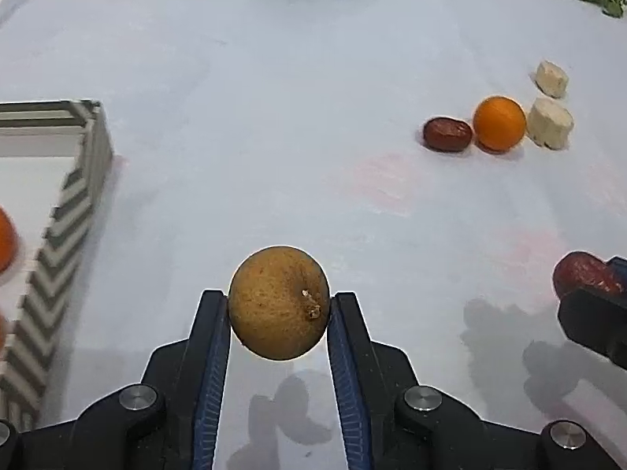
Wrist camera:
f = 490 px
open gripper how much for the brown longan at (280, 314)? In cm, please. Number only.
2.4
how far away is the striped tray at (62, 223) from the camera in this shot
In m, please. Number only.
0.182
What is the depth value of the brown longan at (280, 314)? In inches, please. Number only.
4.3
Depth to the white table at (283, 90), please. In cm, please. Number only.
29.4
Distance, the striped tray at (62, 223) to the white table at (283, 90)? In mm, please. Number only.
163
